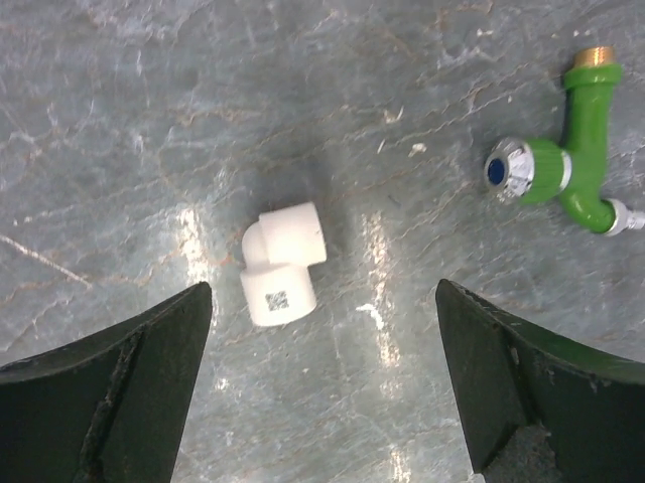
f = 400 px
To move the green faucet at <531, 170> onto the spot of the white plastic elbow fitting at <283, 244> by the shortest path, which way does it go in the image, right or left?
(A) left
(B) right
A

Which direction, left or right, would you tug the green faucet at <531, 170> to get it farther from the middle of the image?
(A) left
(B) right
B

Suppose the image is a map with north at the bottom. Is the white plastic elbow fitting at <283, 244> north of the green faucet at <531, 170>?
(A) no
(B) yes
B

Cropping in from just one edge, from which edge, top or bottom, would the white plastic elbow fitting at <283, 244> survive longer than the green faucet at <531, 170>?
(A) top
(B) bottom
A

